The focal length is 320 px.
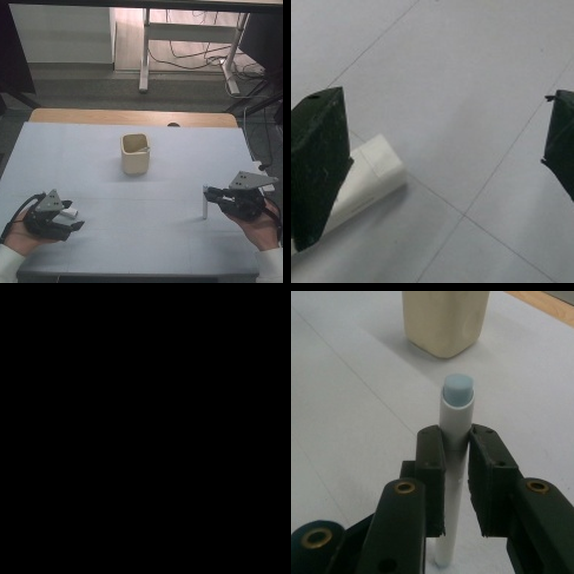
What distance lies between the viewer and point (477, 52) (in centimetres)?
17.4

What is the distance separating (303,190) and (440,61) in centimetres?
11.2

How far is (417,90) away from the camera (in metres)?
0.163

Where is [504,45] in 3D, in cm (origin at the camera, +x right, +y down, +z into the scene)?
(3.9, -5.3, 17.6)

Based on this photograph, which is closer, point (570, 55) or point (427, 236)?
point (427, 236)

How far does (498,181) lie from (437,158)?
29mm

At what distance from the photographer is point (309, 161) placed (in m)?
0.083

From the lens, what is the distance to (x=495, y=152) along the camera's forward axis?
5.94 inches

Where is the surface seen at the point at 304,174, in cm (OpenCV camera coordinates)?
(-3.3, 0.8, 8.1)

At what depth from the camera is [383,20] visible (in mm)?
181

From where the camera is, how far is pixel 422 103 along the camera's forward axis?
0.525 feet

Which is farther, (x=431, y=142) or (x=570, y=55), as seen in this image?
(x=570, y=55)

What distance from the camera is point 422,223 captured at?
0.449 ft

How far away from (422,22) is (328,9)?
2.19 inches

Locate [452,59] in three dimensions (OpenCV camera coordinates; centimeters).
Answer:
(1.1, -4.4, 17.2)

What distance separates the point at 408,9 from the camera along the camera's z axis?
18.5 cm

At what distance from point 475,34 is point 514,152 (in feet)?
0.236

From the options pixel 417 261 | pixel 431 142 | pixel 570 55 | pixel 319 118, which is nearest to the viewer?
pixel 319 118

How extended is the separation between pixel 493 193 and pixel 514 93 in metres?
0.054

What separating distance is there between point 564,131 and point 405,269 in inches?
3.22

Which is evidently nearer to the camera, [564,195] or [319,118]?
[319,118]

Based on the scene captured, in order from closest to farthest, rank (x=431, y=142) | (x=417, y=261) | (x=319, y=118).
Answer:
(x=319, y=118) → (x=417, y=261) → (x=431, y=142)

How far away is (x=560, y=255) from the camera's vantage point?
0.437 ft
